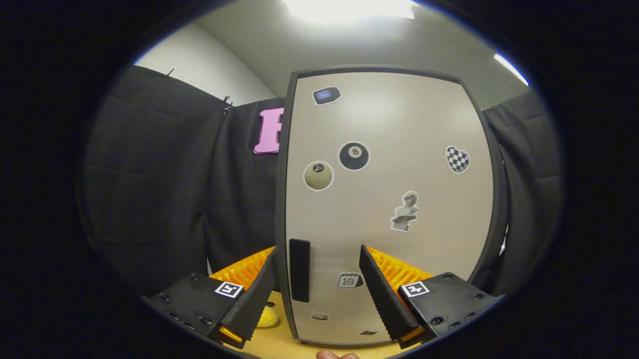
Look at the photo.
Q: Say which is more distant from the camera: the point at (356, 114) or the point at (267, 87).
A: the point at (267, 87)
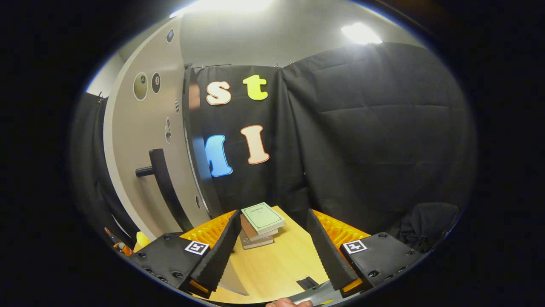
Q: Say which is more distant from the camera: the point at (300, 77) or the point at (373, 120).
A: the point at (300, 77)
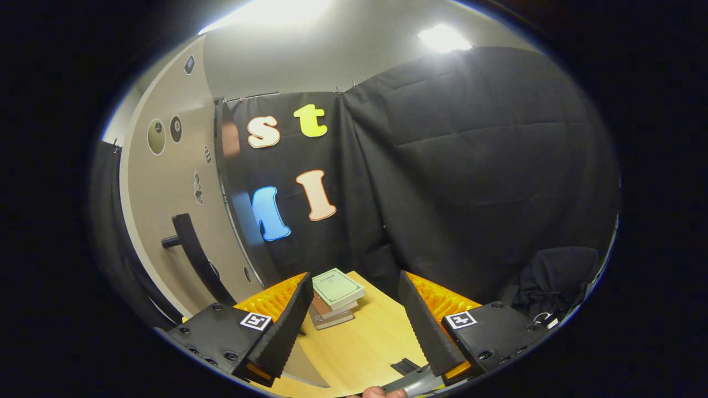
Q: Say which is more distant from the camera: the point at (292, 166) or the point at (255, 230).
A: the point at (292, 166)
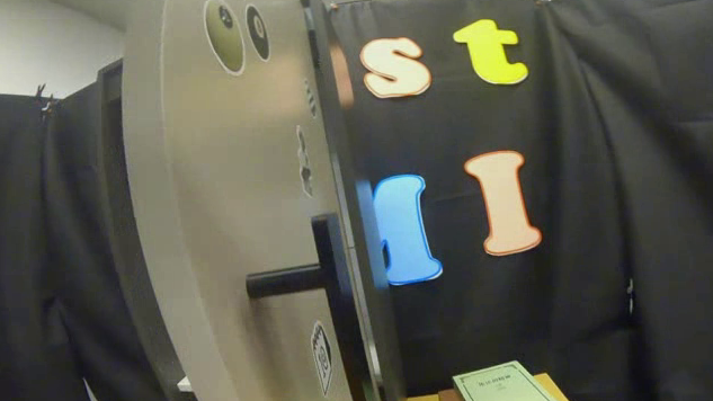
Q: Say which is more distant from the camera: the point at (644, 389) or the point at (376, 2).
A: the point at (376, 2)
